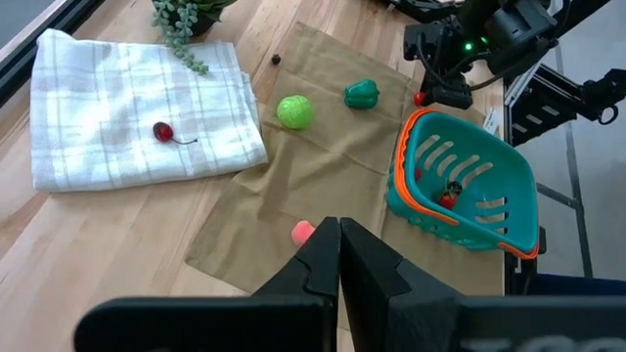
How far is the white towel at x=118, y=108 from me, looking through this camera?
About 37.5 cm from the camera.

How far is the point at x=65, y=307 from me, looking through this camera?
About 30.8 cm from the camera.

How far is the point at x=42, y=153 from me, looking through this camera?
About 32.7 cm from the camera.

How far is the point at x=610, y=174 from me, looking through this camera?
About 233.6 cm from the camera.

How far is the point at x=247, y=174 from me, looking through this camera?
About 41.4 cm from the camera.

How far is the point at x=215, y=99 from me, looking through this camera?
About 42.4 cm from the camera.

